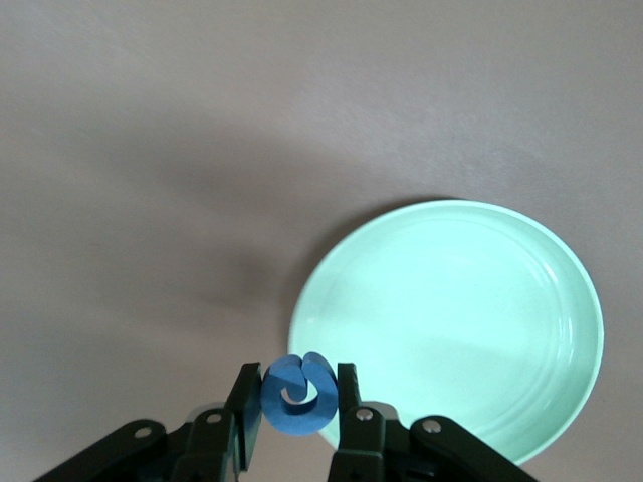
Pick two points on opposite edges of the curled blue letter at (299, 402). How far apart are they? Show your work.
True size ~ 3.0 cm
Edges: (295, 356), (303, 435)
Apparent size = sqrt((303 - 295)**2 + (435 - 356)**2) = 79 px
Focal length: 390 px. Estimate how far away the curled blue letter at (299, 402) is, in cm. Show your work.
Distance from the camera = focal length * true size / apparent size = 390 * 3.0 / 79 = 14.8 cm
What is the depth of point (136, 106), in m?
0.248
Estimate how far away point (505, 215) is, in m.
0.231
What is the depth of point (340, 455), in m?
0.092
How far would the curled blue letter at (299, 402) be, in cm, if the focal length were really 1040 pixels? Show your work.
Distance from the camera = focal length * true size / apparent size = 1040 * 3.0 / 79 = 39.5 cm
